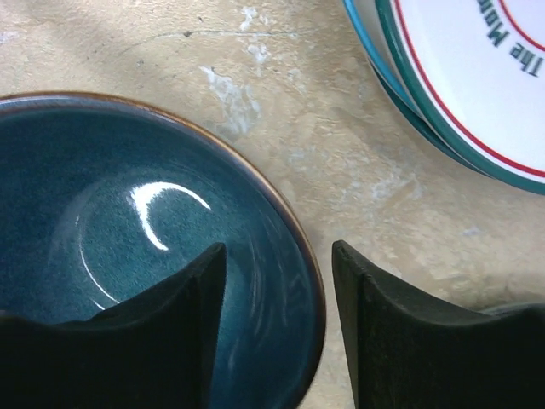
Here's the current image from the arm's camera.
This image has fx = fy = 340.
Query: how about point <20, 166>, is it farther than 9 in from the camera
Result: No.
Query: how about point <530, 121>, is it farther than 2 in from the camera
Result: Yes.
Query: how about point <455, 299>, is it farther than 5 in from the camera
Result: Yes.
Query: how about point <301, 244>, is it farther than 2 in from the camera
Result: Yes.
